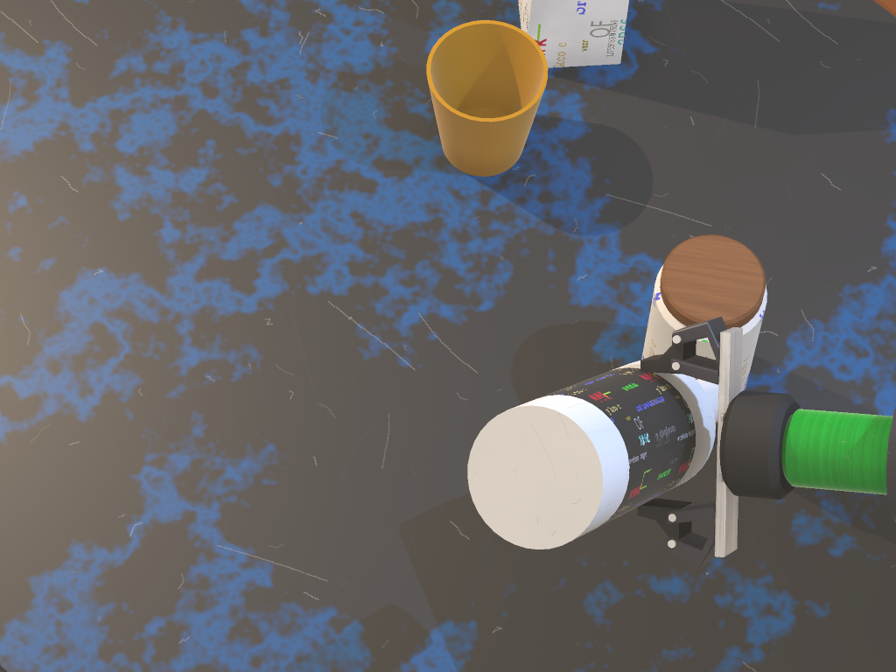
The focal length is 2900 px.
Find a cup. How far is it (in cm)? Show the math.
Pixel: (486, 87)
Endpoints: (476, 21), (508, 168)
Apparent size = √((508 - 476)² + (168 - 21)²) = 150 px
Actual size ≈ 11.3 cm
Depth = focal length × actual size / apparent size = 2900 × 11.3 / 150 = 218.5 cm
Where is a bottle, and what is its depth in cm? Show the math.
Pixel: (590, 453)
Endpoints: (573, 385), (623, 514)
Apparent size = √((623 - 573)² + (514 - 385)²) = 138 px
Actual size ≈ 7.4 cm
Depth = focal length × actual size / apparent size = 2900 × 7.4 / 138 = 155.5 cm
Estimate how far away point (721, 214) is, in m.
2.135
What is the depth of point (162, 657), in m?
1.958
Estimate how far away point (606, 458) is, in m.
1.501
